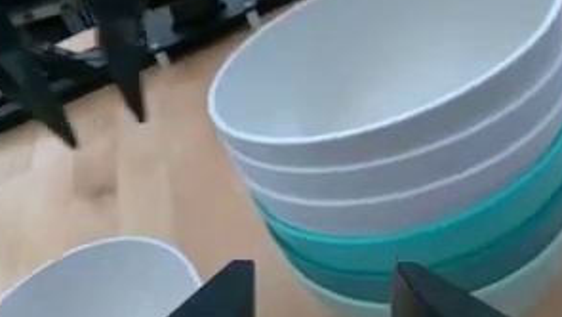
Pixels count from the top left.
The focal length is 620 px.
Estimate the distance from the camera to pixel [229, 83]. Give it in cm. -> 29.3 centimeters
How far away from the viewer does pixel [170, 46] sit in cm? -> 68.9 centimeters
From where this photo was taken, how far away is pixel [284, 274] in cm? -> 38.8 centimeters
how about pixel [446, 33], is it farther than 15 centimeters from the camera -> Yes
Pixel [303, 48] — depth in cm? -> 32.0 centimeters
Let me know the depth of pixel [418, 249]. Give it in cm. -> 22.4 centimeters
